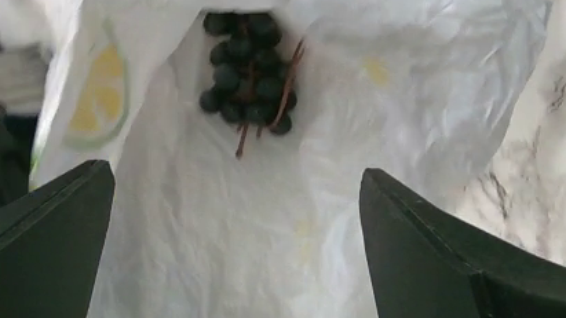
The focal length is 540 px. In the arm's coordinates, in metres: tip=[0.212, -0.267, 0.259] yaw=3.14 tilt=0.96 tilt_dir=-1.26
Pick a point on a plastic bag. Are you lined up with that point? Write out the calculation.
Plastic bag: at (287, 314)
Spot straight below the gripper: (386, 148)
Gap right in the image: about -0.075 m
Gap up in the image: about -0.126 m
Image right, in the arm's axes = (cos(yaw), sin(yaw)) = (cos(3.14), sin(3.14)) = (-1.000, 0.002)
Image up, in the arm's axes = (-sin(yaw), cos(yaw)) = (-0.002, -1.000)
Move = gap right * image right + gap up * image up = -0.075 * (-1.000, 0.002) + (-0.126) * (-0.002, -1.000) = (0.075, 0.126) m
Target = tip + move = (0.212, -0.267) + (0.075, 0.126) = (0.287, -0.141) m
Distance to move = sqrt(0.075^2 + 0.126^2) = 0.147 m
Lined up (within 0.02 m)? 0.147 >= 0.02, so no
